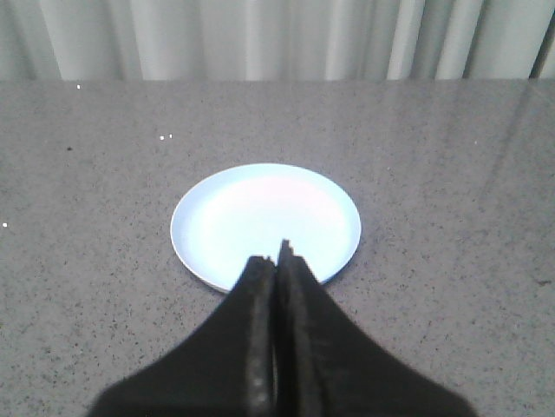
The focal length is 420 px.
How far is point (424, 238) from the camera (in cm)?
42.5
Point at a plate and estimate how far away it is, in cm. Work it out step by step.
Location: (236, 216)
Opposite edges: (170, 234), (358, 216)
Span in the image = √((358 - 170)² + (234 - 216)²) = 189 px
Physical span ≈ 18.3 cm
Distance from the camera = focal length × physical span / span in the image = 420 × 18.3 / 189 = 40.7 cm
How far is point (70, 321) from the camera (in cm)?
35.0
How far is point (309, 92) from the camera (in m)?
0.68
